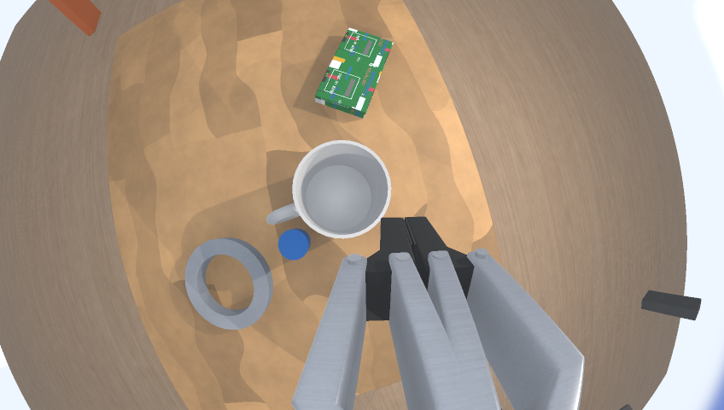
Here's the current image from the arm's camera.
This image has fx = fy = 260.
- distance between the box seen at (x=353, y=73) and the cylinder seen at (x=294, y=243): 0.221 m
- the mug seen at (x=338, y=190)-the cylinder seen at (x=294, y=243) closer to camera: the cylinder
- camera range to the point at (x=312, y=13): 0.323 m
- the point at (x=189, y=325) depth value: 0.277 m
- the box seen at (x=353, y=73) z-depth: 0.302 m
